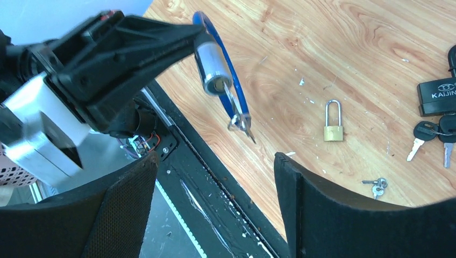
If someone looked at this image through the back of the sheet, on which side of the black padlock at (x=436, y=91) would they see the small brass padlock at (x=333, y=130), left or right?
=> right
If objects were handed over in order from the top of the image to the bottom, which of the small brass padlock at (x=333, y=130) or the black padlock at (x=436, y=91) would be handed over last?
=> the small brass padlock
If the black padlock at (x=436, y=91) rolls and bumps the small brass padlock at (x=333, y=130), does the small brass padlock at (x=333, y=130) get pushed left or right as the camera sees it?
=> left
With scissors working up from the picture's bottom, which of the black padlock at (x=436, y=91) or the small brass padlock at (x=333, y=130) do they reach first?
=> the small brass padlock
